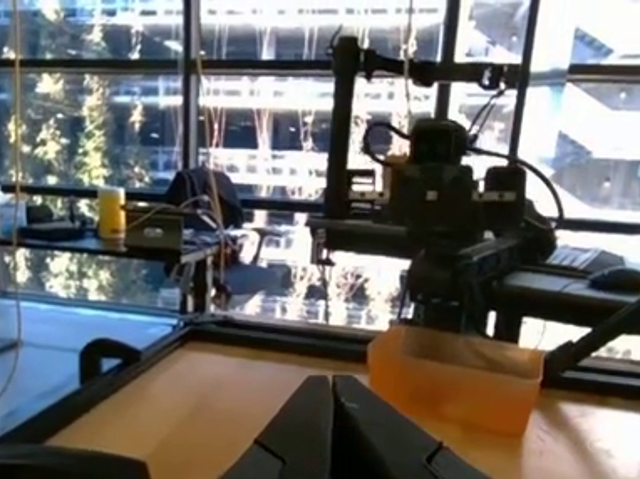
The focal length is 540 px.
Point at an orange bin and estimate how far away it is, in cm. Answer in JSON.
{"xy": [466, 377], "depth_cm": 57.8}
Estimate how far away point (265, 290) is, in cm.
318.0
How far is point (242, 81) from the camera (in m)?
3.090
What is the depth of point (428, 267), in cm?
71.0
